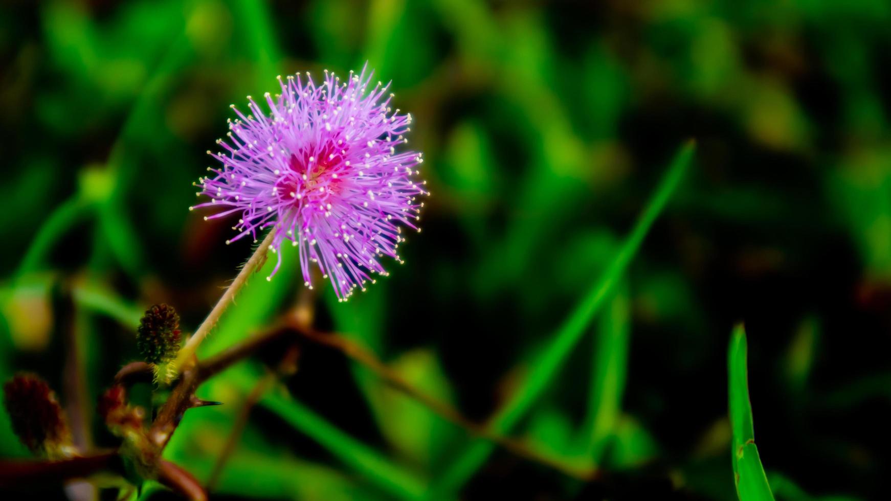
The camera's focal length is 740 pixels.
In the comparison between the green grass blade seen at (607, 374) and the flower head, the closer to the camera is the flower head.
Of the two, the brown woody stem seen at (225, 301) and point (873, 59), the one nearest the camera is the brown woody stem seen at (225, 301).
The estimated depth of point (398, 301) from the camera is 4.0 in.
